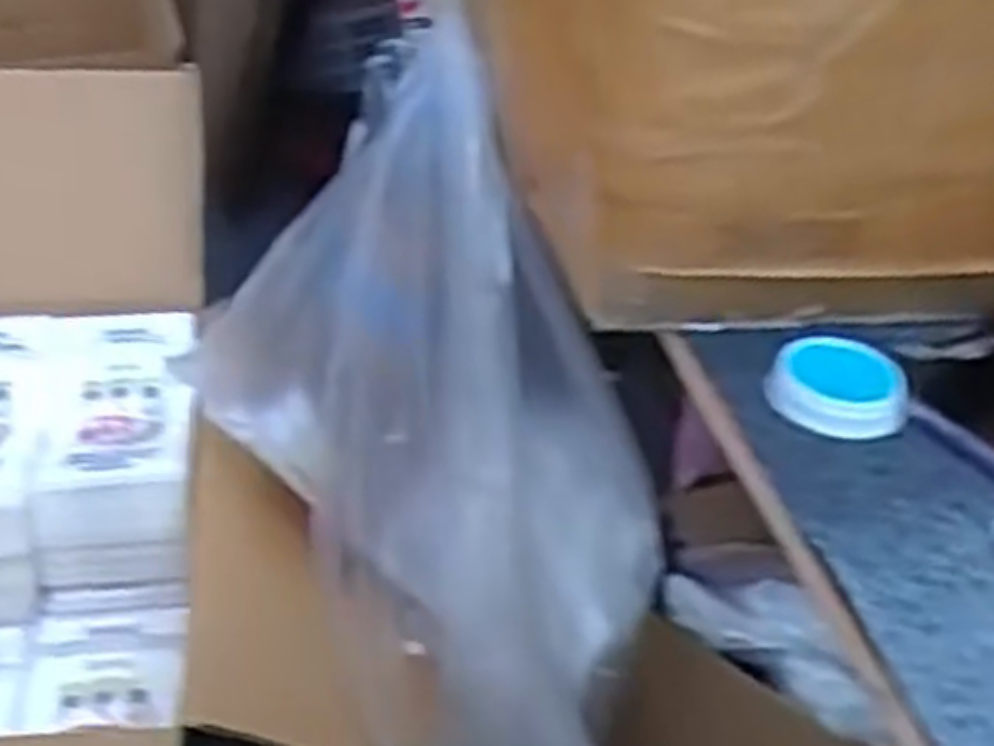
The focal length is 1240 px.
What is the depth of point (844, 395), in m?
0.614
